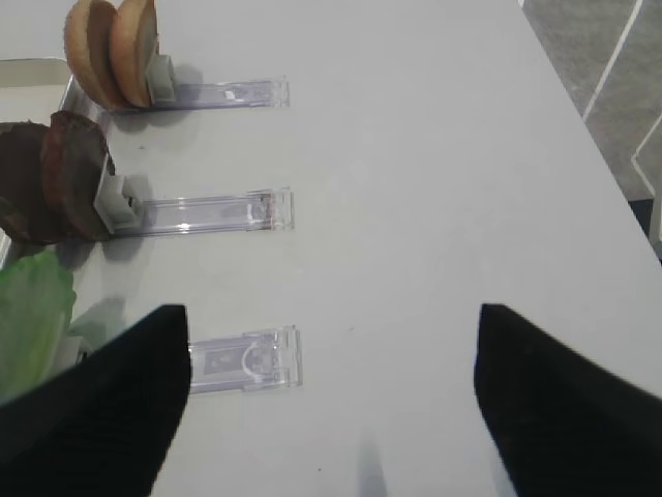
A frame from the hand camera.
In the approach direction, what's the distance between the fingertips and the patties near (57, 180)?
approximately 20.5 cm
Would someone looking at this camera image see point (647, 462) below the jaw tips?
yes
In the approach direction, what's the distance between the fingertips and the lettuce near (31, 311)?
approximately 13.6 cm
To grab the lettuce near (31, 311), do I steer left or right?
left
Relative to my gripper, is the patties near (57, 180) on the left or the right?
left
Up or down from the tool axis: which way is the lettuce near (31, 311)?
down
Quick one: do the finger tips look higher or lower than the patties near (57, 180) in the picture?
lower
